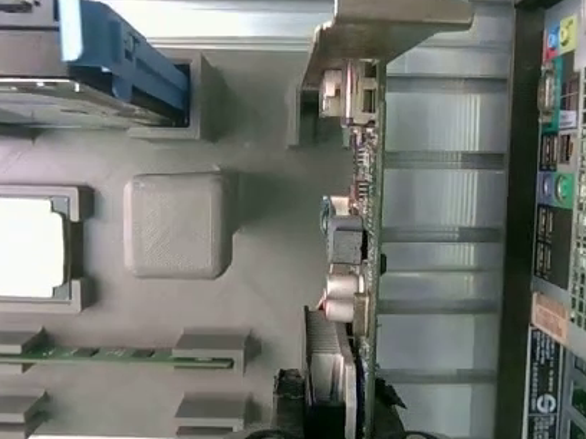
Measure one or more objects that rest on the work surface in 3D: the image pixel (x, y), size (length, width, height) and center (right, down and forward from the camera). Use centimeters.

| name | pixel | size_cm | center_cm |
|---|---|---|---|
| gray component tray | [236, 345] | [3.7, 1.5, 3.1] | [-4.0, 6.4, 29.5] |
| gray component tray | [194, 411] | [3.5, 1.0, 2.9] | [-4.2, 10.0, 29.9] |

